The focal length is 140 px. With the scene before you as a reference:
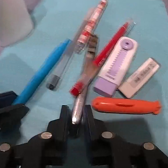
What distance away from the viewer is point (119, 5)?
0.206 m

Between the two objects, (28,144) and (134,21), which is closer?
(28,144)

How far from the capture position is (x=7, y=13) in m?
0.136

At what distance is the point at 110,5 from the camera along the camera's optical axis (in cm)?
20.7

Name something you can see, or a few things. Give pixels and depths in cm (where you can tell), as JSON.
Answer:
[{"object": "silver pen", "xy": [78, 109], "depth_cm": 12.4}, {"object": "red pen", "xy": [105, 53], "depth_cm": 14.9}, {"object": "clear pen", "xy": [59, 71]}, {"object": "white eraser", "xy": [139, 76], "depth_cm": 13.3}, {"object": "patterned pen", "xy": [92, 22], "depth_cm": 17.9}, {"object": "orange knife", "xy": [125, 105], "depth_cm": 11.9}]

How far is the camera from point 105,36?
6.78 inches

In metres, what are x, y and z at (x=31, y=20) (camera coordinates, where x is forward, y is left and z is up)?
(0.203, 0.088, 0.107)

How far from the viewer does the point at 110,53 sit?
15.3cm

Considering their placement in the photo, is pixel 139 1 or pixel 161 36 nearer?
pixel 161 36

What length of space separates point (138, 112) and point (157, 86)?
41mm

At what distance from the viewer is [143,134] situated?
11.4 centimetres

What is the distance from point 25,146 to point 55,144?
1.8cm

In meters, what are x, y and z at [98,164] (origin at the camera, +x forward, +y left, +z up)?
(0.072, -0.009, -0.048)

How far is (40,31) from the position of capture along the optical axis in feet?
0.613

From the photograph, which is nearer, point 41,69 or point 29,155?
point 29,155

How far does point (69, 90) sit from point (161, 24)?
178 mm

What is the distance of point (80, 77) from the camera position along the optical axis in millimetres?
137

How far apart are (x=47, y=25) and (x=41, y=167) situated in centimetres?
19.4
